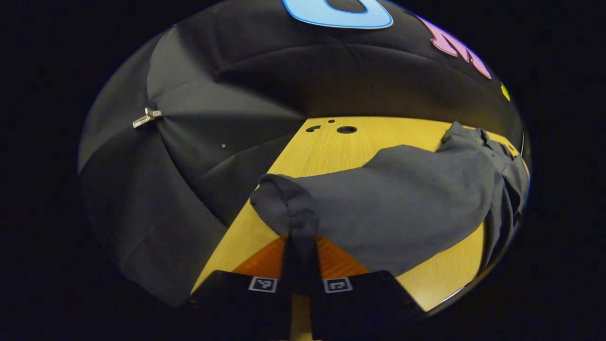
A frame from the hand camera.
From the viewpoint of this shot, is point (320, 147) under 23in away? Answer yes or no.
Yes.
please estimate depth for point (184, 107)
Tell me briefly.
Point (184, 107) sits 33.6cm from the camera.
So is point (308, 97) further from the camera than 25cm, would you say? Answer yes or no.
Yes.
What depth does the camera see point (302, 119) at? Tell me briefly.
The camera is separated from point (302, 119) by 52.1cm.
